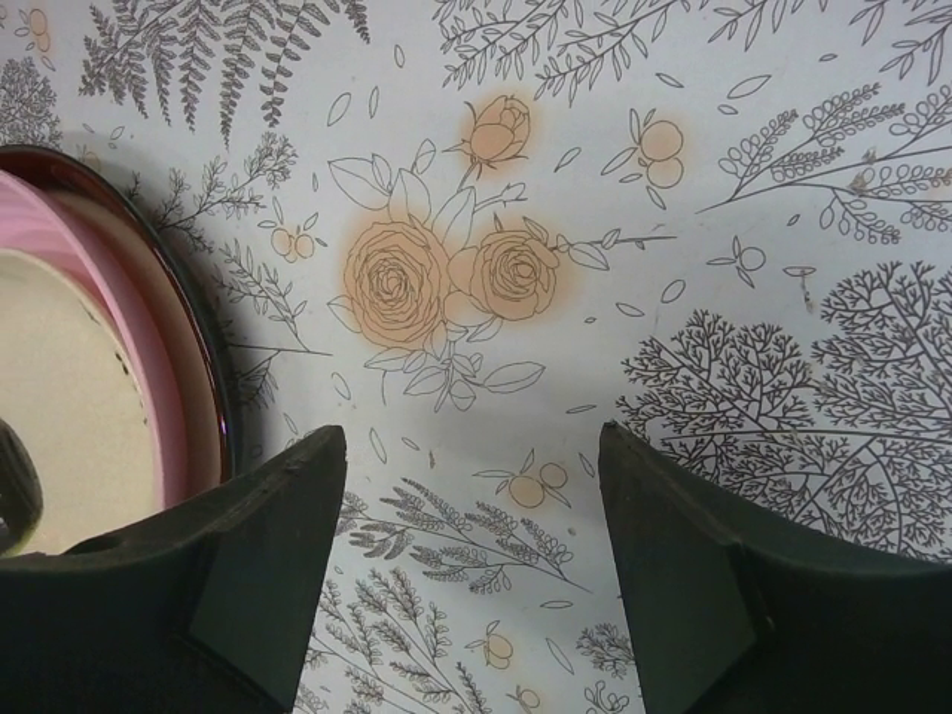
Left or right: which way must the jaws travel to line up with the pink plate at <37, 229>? left
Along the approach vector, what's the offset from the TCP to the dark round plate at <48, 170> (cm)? about 11.6 cm
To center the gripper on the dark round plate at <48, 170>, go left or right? left
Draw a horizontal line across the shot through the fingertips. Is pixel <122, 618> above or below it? below
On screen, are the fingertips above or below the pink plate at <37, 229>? below
